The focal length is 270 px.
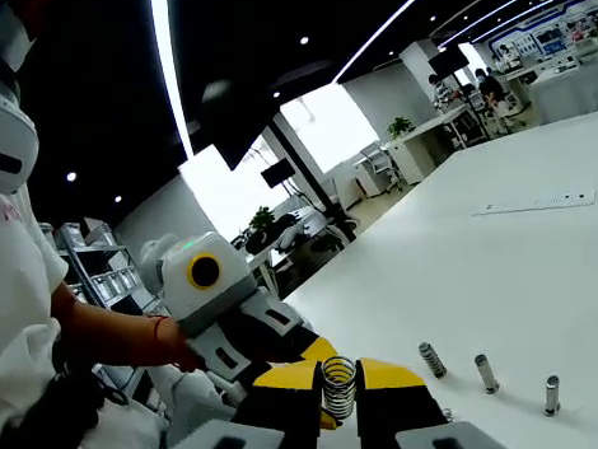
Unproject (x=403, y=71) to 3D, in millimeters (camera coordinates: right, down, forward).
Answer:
(2474, -3896, 5586)

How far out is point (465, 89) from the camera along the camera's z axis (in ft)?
9.742

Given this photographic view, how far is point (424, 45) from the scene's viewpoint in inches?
173.75

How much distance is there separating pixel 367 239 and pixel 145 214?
15.056ft

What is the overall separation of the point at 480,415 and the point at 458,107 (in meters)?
4.164

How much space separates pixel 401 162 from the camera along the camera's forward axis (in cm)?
387.3

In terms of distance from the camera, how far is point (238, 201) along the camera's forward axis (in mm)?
4650

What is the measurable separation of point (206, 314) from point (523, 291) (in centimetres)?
36.8

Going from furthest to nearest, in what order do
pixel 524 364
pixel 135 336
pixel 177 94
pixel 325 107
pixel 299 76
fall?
pixel 325 107
pixel 299 76
pixel 177 94
pixel 135 336
pixel 524 364

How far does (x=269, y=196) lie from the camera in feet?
15.633

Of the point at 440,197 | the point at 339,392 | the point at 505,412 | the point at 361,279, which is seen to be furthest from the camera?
the point at 440,197

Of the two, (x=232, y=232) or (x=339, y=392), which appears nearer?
(x=339, y=392)

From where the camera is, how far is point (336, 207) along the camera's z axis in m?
1.121

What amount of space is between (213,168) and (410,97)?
187.04 inches

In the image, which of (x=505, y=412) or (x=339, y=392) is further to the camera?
(x=505, y=412)

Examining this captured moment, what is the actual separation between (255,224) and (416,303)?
295.1 centimetres

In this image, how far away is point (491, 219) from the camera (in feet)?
1.464

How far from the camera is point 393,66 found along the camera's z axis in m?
5.549

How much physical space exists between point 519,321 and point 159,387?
3.541ft

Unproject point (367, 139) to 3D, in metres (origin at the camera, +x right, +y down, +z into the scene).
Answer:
(1.388, -1.810, 5.323)

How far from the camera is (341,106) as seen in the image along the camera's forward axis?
527.8 cm

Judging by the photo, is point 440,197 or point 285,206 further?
point 285,206

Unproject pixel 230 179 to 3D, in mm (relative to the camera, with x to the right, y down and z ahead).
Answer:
(-1223, -788, 4642)
